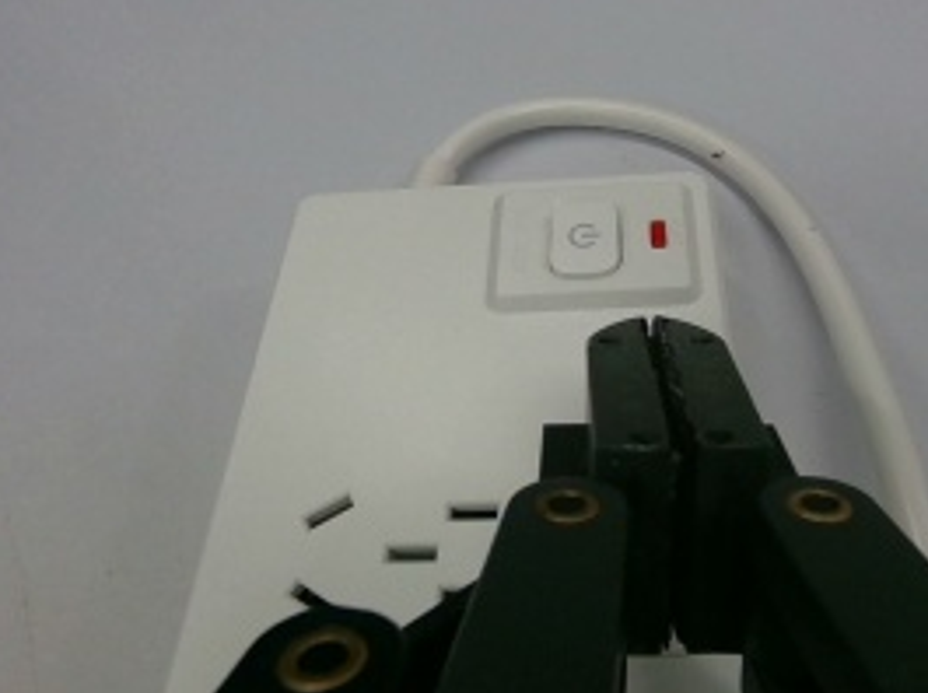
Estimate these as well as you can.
how wide is the switch @ column 586, row 218, more than 3 cm? True or false?
Answer:
False
What depth would a depth sensor at the camera report for the switch @ column 586, row 218? Reply in plain English.
Answer:
Around 14.5 cm.
